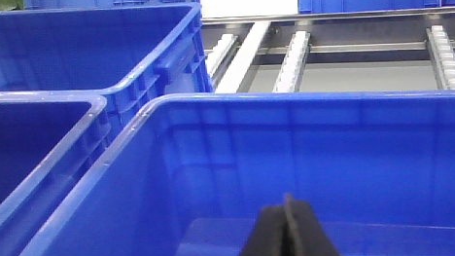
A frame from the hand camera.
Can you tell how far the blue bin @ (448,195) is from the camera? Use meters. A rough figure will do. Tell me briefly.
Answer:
Approximately 0.49 m.
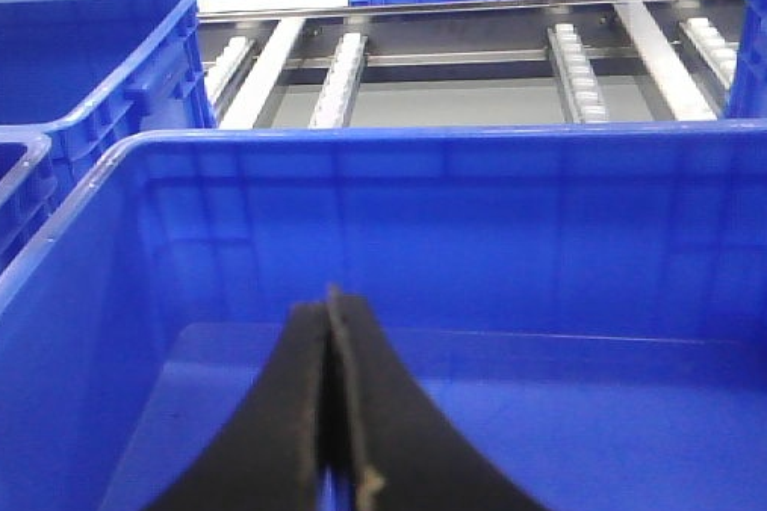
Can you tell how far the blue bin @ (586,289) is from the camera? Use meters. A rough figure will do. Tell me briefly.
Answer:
Approximately 0.49 m.
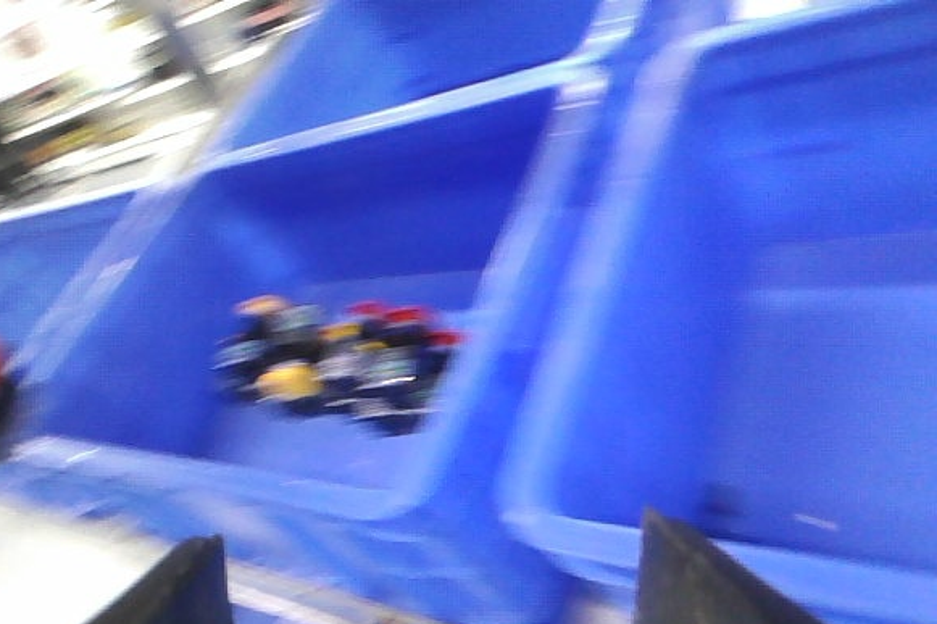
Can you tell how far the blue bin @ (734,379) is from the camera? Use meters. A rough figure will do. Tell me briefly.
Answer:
Approximately 0.47 m.
